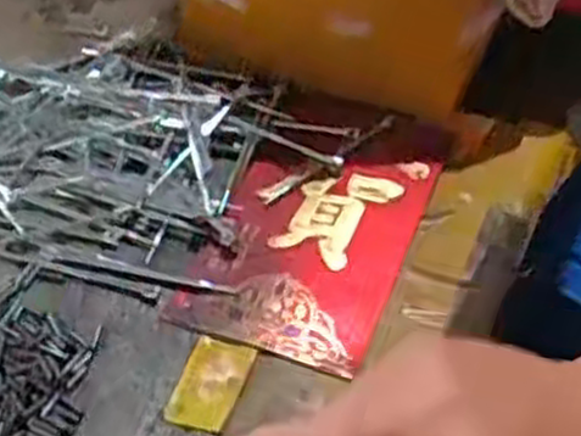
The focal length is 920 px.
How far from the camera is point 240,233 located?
0.420m

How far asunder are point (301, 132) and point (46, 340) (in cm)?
17.1

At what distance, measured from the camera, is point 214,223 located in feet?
1.388

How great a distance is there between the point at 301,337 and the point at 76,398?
0.314 ft

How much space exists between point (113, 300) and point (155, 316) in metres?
0.020

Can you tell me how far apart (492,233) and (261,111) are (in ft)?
0.435

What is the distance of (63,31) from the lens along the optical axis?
52.1 centimetres

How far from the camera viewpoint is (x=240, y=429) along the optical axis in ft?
1.156

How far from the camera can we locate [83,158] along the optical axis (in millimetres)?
449

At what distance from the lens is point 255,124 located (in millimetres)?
467

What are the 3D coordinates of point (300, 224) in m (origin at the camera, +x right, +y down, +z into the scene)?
(0.004, 0.004, 0.430)

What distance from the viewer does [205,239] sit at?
0.418m

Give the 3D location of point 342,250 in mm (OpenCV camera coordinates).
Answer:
(23, 15, 419)

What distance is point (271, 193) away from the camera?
0.444 meters

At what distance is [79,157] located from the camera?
44.9 cm

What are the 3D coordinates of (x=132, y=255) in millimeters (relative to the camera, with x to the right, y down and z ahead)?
(-72, 17, 415)
